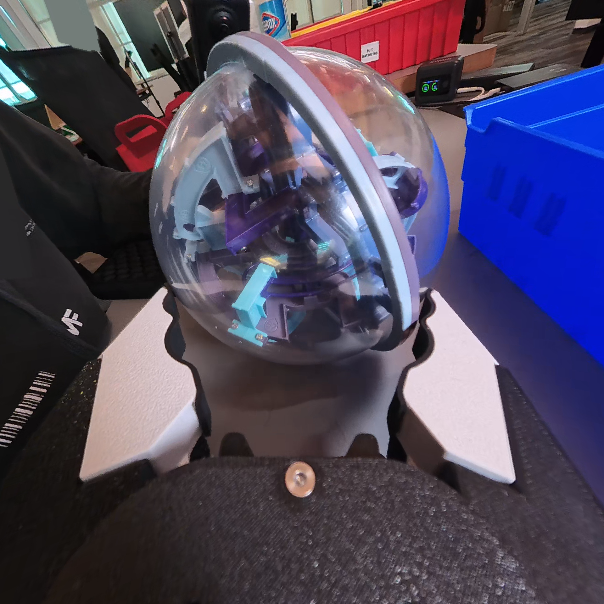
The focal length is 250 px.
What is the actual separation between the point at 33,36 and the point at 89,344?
7891 mm

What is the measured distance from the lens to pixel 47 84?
2.632ft

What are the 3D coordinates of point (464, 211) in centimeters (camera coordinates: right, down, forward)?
(14.6, -8.1, 22.8)

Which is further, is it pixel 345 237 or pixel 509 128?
pixel 509 128

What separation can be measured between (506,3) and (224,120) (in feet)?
21.863

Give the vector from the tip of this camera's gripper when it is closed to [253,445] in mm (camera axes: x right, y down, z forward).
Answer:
(-31, 106, 8)

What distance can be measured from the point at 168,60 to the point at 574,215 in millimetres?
3640

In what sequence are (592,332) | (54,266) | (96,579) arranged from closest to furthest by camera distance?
(96,579)
(592,332)
(54,266)

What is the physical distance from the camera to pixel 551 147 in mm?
131

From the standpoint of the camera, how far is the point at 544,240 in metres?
0.155

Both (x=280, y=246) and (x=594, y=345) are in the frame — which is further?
(x=594, y=345)

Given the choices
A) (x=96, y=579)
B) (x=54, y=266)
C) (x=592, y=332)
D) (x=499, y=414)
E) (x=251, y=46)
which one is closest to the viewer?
(x=96, y=579)

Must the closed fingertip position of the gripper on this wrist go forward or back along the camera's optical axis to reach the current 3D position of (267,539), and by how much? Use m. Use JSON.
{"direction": "back", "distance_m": 0.111}

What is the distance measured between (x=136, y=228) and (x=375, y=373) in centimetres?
35.4

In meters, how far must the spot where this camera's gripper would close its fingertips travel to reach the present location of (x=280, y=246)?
0.054

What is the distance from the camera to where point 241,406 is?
0.590 ft

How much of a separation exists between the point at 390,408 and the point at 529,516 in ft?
0.296

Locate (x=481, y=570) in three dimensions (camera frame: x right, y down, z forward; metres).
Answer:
(0.028, 0.042, 0.039)

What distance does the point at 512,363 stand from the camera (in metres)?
0.158

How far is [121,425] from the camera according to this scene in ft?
0.205

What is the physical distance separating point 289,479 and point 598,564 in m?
0.054

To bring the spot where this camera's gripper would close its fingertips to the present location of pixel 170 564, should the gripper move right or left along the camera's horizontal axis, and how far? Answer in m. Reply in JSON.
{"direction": "left", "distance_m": 0.021}

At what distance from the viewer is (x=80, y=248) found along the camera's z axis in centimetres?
33.1

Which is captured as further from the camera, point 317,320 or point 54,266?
point 54,266

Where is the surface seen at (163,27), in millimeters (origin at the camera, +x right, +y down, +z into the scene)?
(-1104, -2179, 2014)

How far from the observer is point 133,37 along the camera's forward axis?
14.465ft

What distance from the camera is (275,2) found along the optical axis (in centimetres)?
74.7
